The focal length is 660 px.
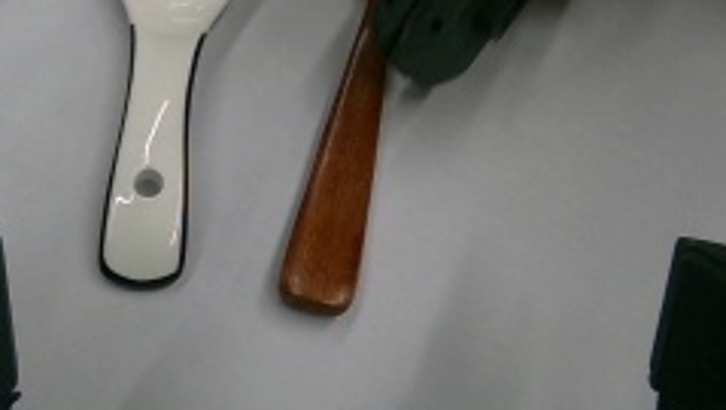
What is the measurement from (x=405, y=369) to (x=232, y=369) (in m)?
0.035

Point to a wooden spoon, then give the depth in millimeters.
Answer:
(344, 177), 153 millimeters

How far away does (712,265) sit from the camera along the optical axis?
0.078 meters

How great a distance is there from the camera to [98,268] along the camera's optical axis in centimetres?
13.1

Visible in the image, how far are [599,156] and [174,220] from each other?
11.6cm

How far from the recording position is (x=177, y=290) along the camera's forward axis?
0.434 feet

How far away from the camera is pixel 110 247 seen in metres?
0.128

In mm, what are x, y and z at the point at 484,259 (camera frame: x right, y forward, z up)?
(27, 156, -13)

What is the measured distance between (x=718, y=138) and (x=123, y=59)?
0.553 ft

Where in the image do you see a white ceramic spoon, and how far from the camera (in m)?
(162,47), 0.154 m

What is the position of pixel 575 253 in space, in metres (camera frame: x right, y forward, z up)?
(0.050, 0.164, -0.012)

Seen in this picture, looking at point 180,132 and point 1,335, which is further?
point 180,132

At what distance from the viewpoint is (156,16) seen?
0.161 meters

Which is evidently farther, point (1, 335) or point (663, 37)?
point (663, 37)

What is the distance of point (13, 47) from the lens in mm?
161

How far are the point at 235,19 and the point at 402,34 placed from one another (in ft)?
0.179

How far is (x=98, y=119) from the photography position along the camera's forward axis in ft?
0.504

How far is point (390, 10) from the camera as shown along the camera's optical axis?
0.531ft

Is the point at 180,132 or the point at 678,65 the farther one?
the point at 678,65
